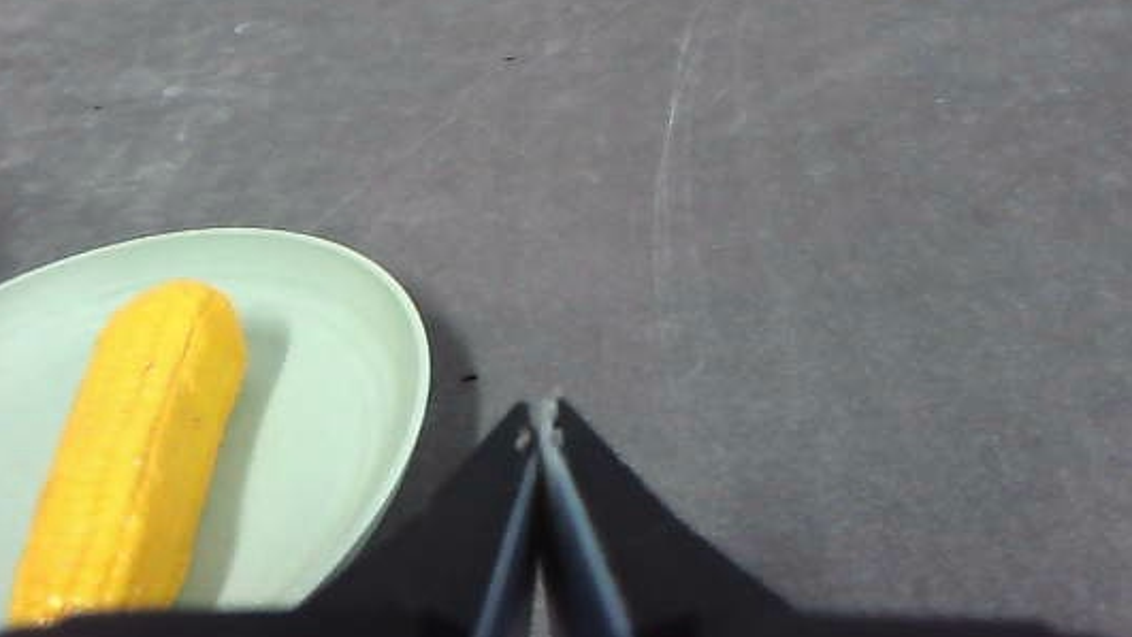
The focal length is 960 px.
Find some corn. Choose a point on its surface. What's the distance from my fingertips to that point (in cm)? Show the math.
Where the fingertips would meet: pixel (540, 425), depth ≈ 13.4 cm
Corn: pixel (120, 510), depth ≈ 23.2 cm
Forward = object depth - fingertip depth = 23.2 - 13.4 = 9.8 cm
Right of the fingertips ≈ -10.1 cm
Down from the fingertips ≈ 3.9 cm
Straight-line distance = √(forward² + right² + down²) = √(9.8² + (-10.1)² + 3.9²) = 14.6 cm
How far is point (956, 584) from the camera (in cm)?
22.9
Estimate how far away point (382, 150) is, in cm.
44.1
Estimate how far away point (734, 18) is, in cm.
50.9
